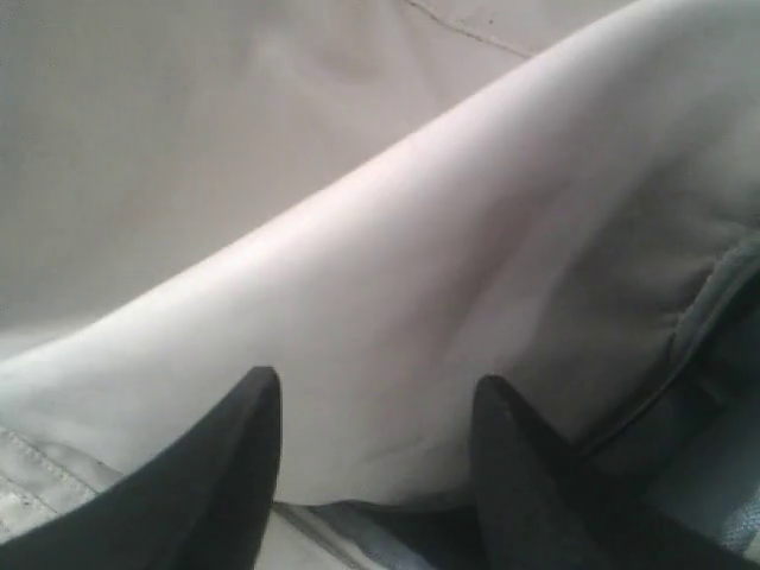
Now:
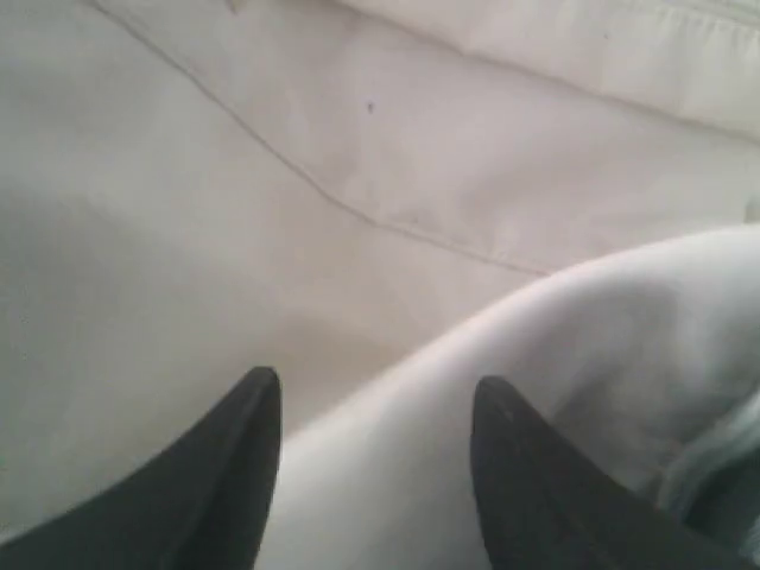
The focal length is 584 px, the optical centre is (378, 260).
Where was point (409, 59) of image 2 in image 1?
out of view
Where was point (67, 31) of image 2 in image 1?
out of view
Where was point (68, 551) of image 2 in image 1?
on the gripper
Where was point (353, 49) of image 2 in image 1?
out of view
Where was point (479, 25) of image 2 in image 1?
out of view
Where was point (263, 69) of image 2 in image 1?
out of view
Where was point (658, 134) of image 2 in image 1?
out of view
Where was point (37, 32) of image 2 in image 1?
out of view
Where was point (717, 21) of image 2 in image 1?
out of view
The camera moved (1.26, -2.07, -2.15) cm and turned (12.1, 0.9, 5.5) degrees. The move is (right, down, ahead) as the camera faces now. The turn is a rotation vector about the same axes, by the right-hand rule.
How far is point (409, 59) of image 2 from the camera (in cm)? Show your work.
Same point in image 1: out of view, so can't triangulate
Estimated depth ≈ 23.1 cm
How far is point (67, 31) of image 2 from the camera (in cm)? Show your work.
Same point in image 1: out of view, so can't triangulate
Estimated depth ≈ 23.9 cm
